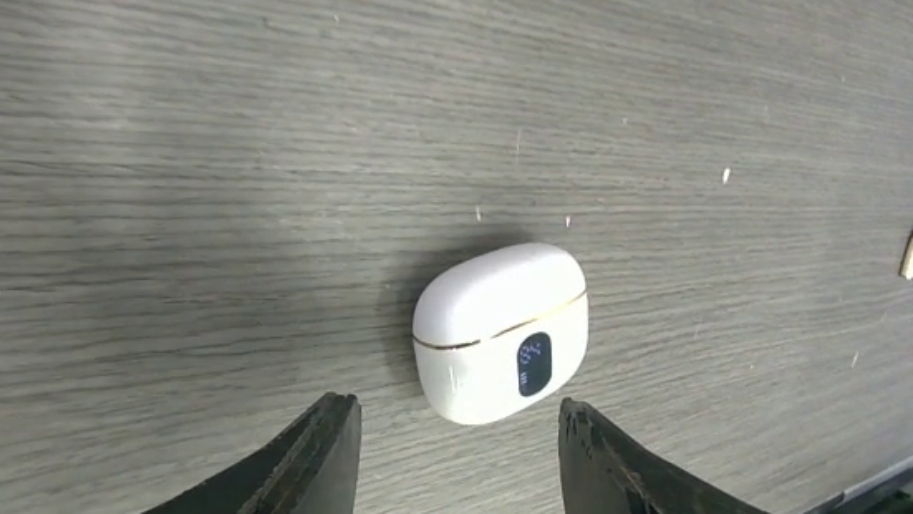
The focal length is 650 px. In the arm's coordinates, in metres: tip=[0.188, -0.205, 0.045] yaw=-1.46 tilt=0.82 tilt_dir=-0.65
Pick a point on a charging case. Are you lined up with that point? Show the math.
Charging case: at (502, 320)
Spot straight below the gripper: (386, 370)
Error right in the picture ≈ 0.021 m
Error up in the picture ≈ 0.016 m
Picture right, in the arm's axes = (cos(yaw), sin(yaw)) = (cos(-1.46), sin(-1.46)) = (0.111, -0.994)
Picture up, in the arm's axes = (-sin(yaw), cos(yaw)) = (0.994, 0.111)
Move = error right × picture right + error up × picture up = 0.021 × (0.111, -0.994) + 0.016 × (0.994, 0.111) = (0.018, -0.019) m
Goal = tip + move = (0.188, -0.205) + (0.018, -0.019) = (0.206, -0.224) m
Length of the move = √(0.018² + (-0.019)²) = 0.026 m
Lined up (within 0.02 m)? 0.026 ≥ 0.02, so no
